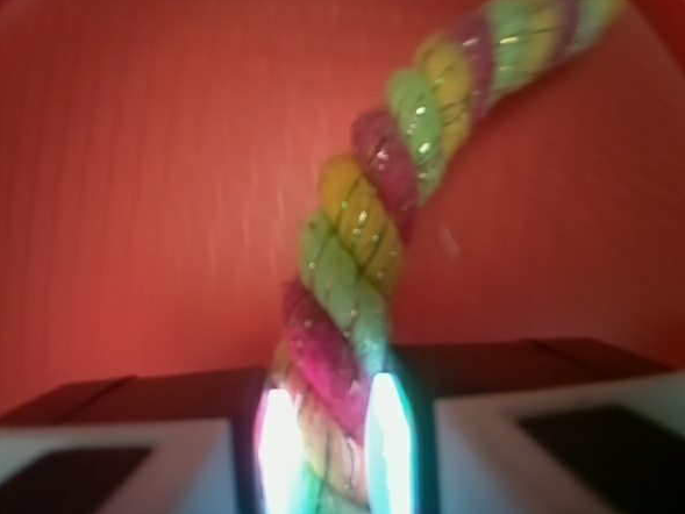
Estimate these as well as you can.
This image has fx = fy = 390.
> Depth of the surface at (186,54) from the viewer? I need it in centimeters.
12.0cm.
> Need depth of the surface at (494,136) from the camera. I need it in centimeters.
11.3cm.
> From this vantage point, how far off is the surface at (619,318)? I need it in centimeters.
11.3cm.
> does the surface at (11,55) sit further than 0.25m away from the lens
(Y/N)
N.
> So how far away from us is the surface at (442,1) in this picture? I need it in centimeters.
11.7cm.
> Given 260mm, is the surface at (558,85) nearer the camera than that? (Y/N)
Y.
